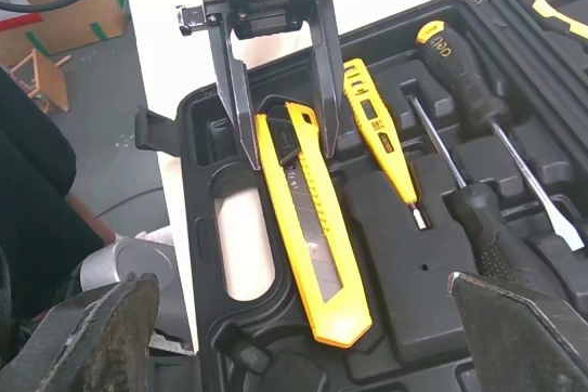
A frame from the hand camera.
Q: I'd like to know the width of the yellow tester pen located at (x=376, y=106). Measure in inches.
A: 0.6 inches
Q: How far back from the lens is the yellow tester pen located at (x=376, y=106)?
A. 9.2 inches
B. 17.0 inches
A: A. 9.2 inches
